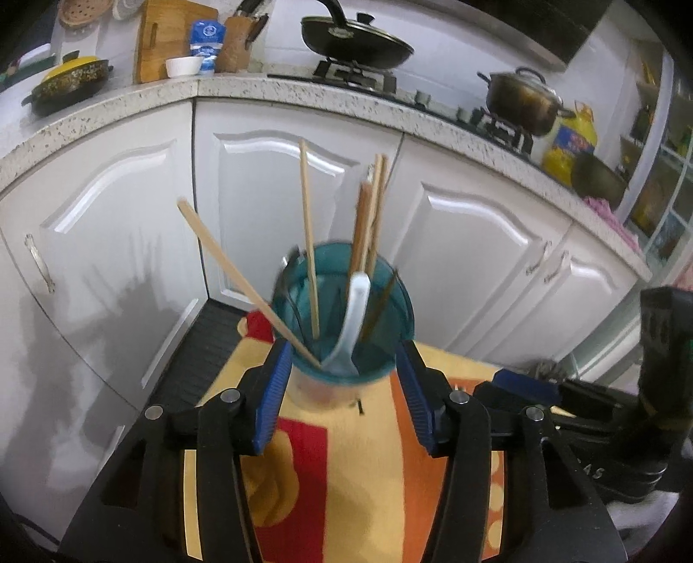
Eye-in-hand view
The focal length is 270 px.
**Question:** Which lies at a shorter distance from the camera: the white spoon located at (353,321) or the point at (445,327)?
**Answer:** the white spoon located at (353,321)

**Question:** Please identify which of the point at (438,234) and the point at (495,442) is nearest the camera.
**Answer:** the point at (495,442)

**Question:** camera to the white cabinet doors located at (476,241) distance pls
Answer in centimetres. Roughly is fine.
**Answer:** about 53cm

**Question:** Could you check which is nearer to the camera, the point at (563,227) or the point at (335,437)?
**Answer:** the point at (335,437)

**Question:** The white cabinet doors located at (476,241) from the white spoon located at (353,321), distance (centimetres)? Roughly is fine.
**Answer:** about 45cm

